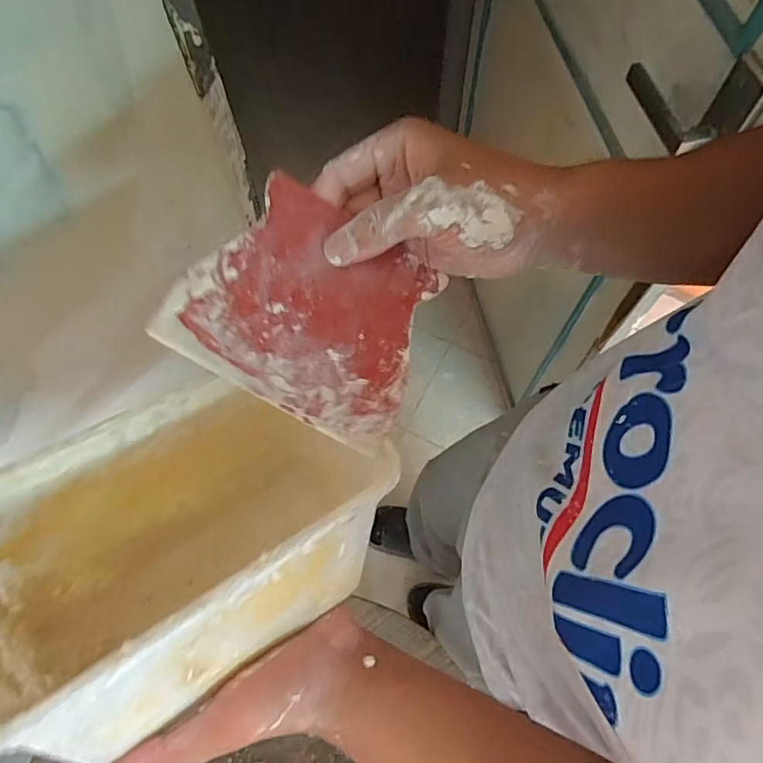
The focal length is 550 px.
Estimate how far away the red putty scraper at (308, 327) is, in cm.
28.1
